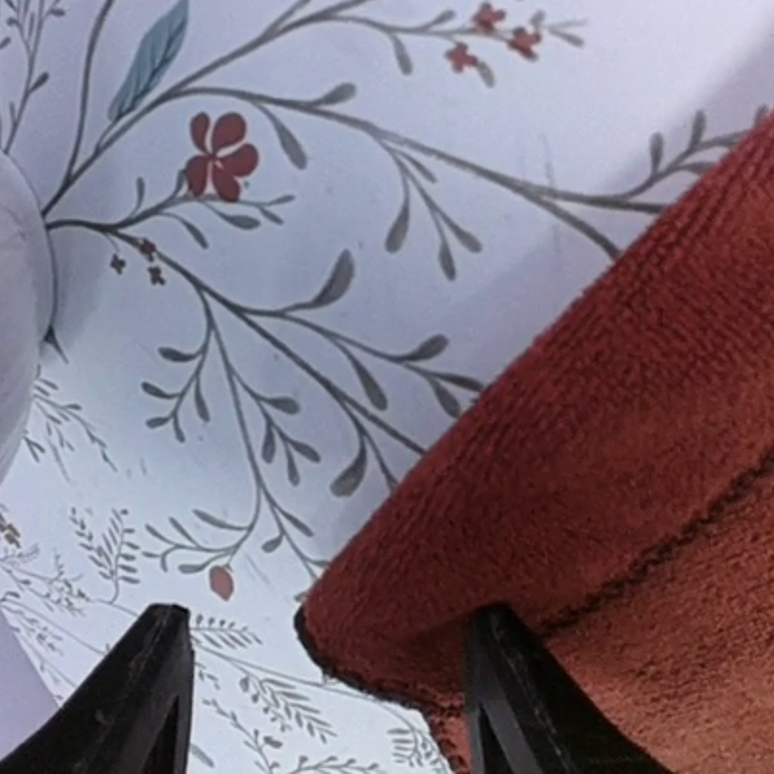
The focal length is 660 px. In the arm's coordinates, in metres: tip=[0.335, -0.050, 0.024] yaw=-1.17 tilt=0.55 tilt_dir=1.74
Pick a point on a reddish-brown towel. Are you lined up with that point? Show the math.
Reddish-brown towel: at (698, 484)
Where the gripper would land: (361, 595)
Offset right in the picture ≈ 0.046 m
Offset up in the picture ≈ 0.032 m
Picture right, in the arm's axes = (cos(yaw), sin(yaw)) = (cos(-1.17), sin(-1.17)) = (0.390, -0.921)
Picture up, in the arm's axes = (-sin(yaw), cos(yaw)) = (0.921, 0.390)
Move = offset right × picture right + offset up × picture up = 0.046 × (0.390, -0.921) + 0.032 × (0.921, 0.390) = (0.047, -0.030) m
Goal = tip + move = (0.335, -0.050) + (0.047, -0.030) = (0.382, -0.080) m
Distance to move = √(0.047² + (-0.030)²) = 0.056 m
Lined up (within 0.02 m)? 0.056 ≥ 0.02, so no
